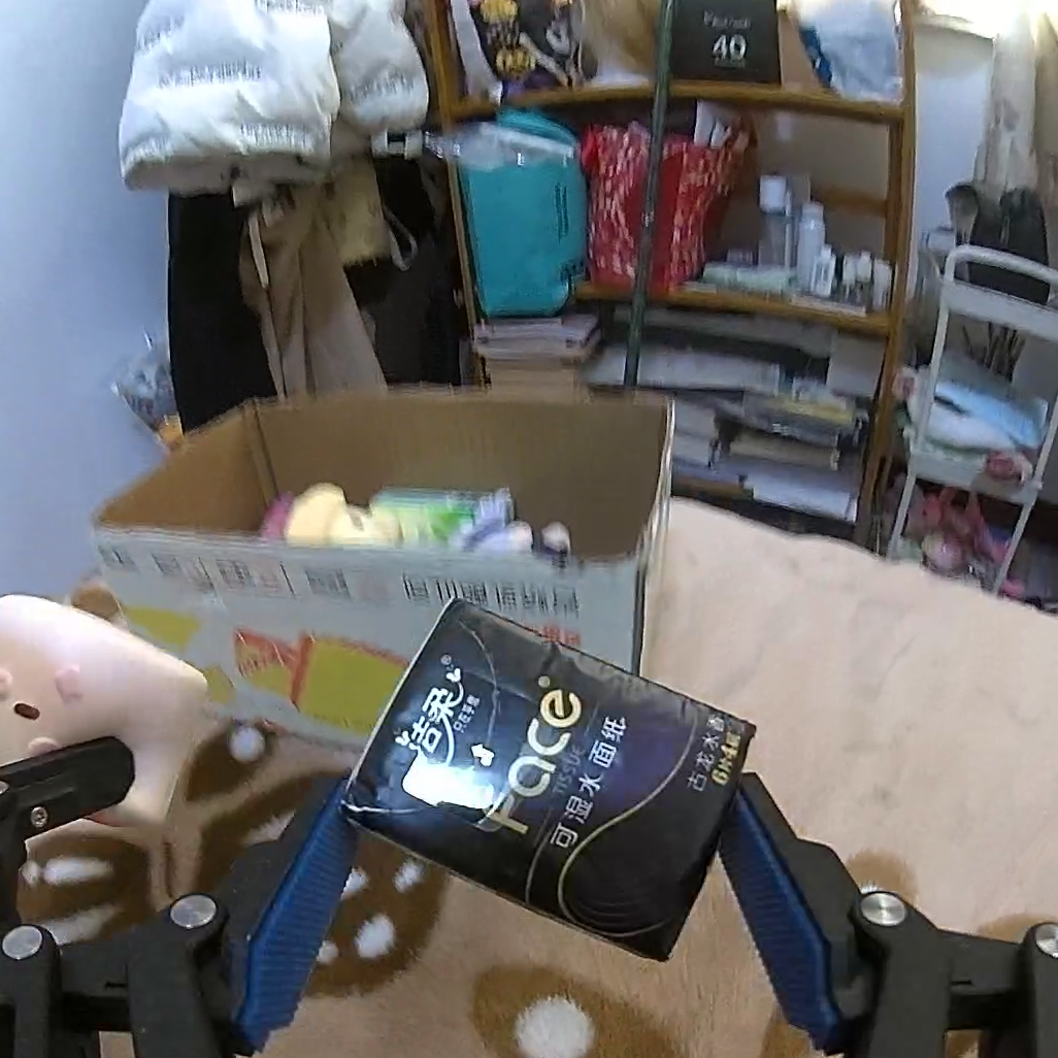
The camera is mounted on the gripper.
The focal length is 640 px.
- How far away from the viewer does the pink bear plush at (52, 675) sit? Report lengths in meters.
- 0.127 meters, roughly.
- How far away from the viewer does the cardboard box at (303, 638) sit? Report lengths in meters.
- 0.229 meters, roughly.
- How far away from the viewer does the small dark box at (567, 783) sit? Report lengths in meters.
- 0.106 meters, roughly.
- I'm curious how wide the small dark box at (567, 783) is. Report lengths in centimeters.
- I'd put it at 4.4 centimeters.
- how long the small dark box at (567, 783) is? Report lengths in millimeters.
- I make the small dark box at (567, 783) about 63 millimeters.
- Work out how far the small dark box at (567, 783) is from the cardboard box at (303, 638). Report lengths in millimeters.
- Estimated: 156 millimeters.
